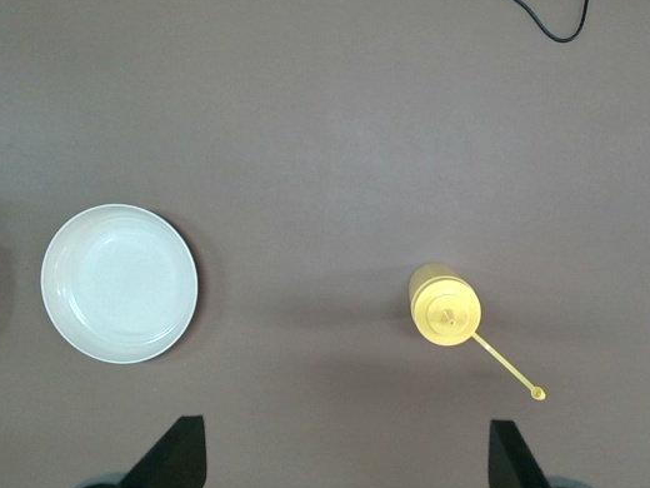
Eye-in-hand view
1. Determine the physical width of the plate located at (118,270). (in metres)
I'd estimate 0.195m.
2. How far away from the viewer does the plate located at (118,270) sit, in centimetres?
Roughly 60.9cm.
